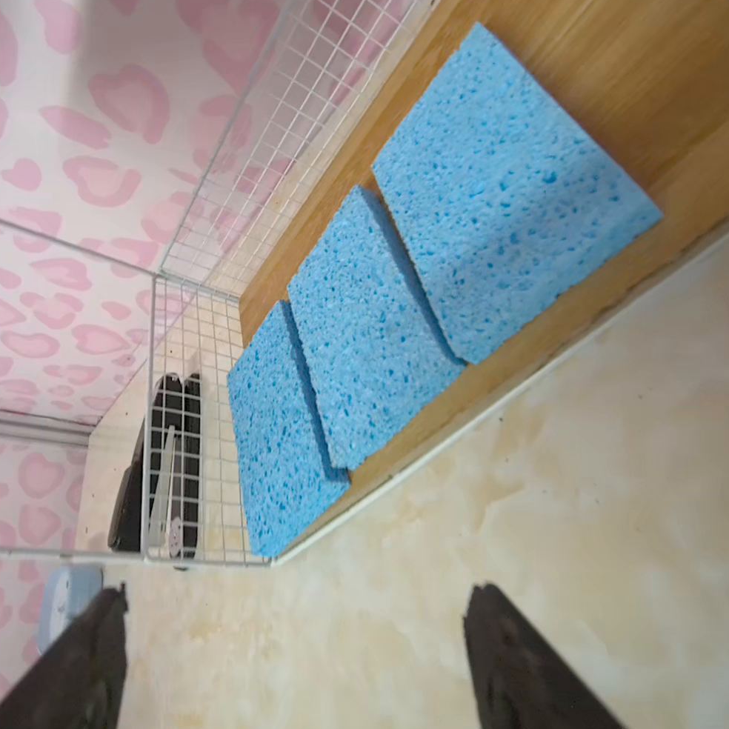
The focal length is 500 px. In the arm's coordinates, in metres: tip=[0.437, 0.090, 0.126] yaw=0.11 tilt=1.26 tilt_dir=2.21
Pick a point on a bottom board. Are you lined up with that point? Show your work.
Bottom board: at (625, 38)
Going straight down, the gripper lands at: (610, 613)
Offset right in the picture ~ 0.064 m
Offset up in the picture ~ 0.165 m
Picture right, in the arm's axes = (cos(yaw), sin(yaw)) = (cos(0.11), sin(0.11)) = (0.994, 0.110)
Picture up, in the arm's axes = (-sin(yaw), cos(yaw)) = (-0.110, 0.994)
Move = offset right * picture right + offset up * picture up = 0.064 * (0.994, 0.110) + 0.165 * (-0.110, 0.994) = (0.045, 0.171) m
Goal = tip + move = (0.437, 0.090) + (0.045, 0.171) = (0.482, 0.261) m
Distance to move = sqrt(0.045**2 + 0.171**2) = 0.177 m
Lined up (within 0.02 m)? 0.177 >= 0.02, so no
